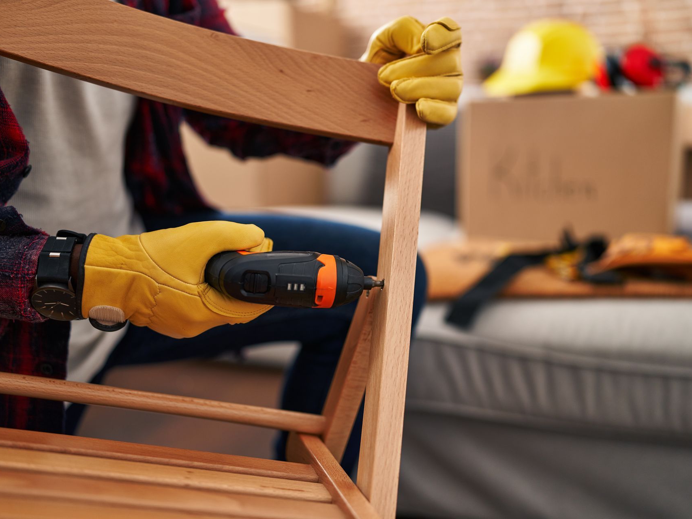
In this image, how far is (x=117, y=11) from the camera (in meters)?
0.37

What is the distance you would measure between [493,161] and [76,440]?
42.1 inches

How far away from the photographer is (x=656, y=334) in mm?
777

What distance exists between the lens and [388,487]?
0.39 metres

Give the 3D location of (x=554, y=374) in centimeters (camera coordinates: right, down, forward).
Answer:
(31, 17, 80)

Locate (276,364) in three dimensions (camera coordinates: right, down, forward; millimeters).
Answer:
(-159, 238, 1196)

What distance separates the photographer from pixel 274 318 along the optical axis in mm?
608

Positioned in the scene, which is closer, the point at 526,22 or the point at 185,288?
the point at 185,288

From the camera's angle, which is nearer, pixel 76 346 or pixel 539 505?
pixel 76 346

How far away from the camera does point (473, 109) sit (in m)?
1.22

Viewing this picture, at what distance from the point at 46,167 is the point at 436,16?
2077 mm

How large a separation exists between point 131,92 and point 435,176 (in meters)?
1.43

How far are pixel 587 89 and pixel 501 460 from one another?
1224 mm

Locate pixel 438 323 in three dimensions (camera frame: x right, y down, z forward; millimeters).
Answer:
(152, 105, 872)

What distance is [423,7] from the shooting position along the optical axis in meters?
2.25

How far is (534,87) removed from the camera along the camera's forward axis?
1.28m

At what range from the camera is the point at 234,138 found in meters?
0.69

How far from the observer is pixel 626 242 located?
94 centimetres

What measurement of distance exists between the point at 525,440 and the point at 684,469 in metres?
0.21

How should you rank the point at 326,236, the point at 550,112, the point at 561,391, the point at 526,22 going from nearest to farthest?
the point at 326,236, the point at 561,391, the point at 550,112, the point at 526,22

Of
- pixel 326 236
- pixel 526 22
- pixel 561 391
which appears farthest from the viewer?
pixel 526 22

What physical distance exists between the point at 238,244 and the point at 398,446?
7.6 inches

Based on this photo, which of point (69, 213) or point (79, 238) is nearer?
point (79, 238)
